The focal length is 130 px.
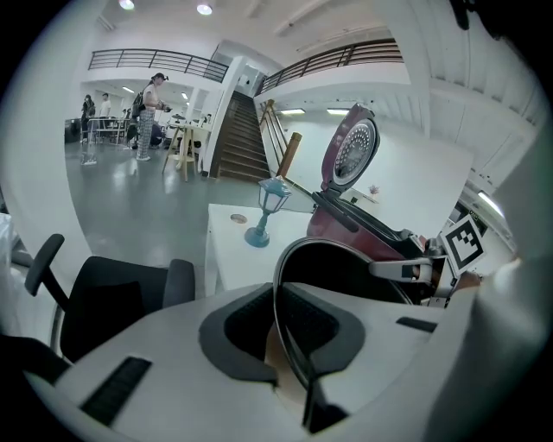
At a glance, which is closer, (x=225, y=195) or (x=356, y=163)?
(x=356, y=163)

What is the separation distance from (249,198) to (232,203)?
36.6 centimetres

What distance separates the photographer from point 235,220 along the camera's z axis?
1.372 ft

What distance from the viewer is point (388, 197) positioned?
6.701 feet

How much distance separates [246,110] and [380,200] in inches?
181.92

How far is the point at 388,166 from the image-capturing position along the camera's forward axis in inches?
79.24

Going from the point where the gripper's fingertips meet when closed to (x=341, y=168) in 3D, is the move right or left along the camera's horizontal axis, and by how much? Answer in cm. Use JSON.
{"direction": "right", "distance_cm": 20.7}

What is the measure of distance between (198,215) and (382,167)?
322.0 cm

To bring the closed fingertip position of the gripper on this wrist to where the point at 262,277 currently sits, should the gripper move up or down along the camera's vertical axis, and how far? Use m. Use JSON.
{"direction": "down", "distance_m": 0.074}

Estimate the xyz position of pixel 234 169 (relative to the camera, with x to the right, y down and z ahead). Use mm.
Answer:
(-864, -1019, 2479)

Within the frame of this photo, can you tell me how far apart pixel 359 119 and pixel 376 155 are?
2898 millimetres

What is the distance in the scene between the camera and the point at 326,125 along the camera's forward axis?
3.109 metres

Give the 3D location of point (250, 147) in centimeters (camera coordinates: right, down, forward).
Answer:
(-67.5, -181.4, 297.1)

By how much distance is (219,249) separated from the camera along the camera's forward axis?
11.63 inches

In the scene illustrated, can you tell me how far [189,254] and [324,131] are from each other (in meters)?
4.122

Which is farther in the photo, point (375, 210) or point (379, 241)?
point (375, 210)

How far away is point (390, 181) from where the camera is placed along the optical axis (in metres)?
1.992

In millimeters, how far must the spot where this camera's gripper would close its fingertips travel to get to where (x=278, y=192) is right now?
209

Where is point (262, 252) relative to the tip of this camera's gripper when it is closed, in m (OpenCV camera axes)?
(-0.048, 0.034, 0.231)

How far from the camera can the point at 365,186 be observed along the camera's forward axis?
2.423m

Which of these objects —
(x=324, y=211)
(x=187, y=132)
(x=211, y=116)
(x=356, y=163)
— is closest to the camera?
(x=324, y=211)

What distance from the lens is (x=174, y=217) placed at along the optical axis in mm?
1043

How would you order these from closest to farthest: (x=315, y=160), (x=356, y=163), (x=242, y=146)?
1. (x=356, y=163)
2. (x=242, y=146)
3. (x=315, y=160)

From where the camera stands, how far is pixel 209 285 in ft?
1.909

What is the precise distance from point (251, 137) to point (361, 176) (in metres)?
2.910

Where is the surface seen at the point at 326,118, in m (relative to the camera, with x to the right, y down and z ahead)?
(1.416, -2.935, 3.090)

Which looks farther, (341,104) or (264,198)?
(341,104)
